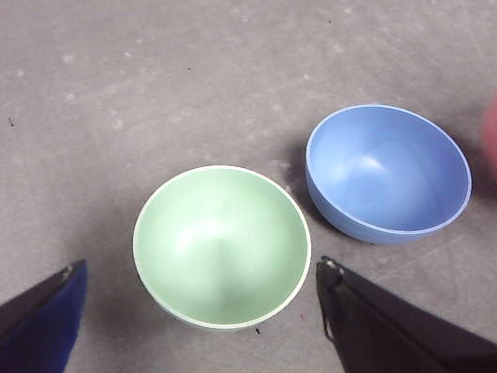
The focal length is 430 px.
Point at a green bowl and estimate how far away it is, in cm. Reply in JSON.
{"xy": [221, 239], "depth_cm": 43.4}
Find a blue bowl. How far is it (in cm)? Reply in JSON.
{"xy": [389, 179], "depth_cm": 46.3}
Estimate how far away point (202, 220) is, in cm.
43.3
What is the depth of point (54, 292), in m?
0.091
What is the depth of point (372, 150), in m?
0.474
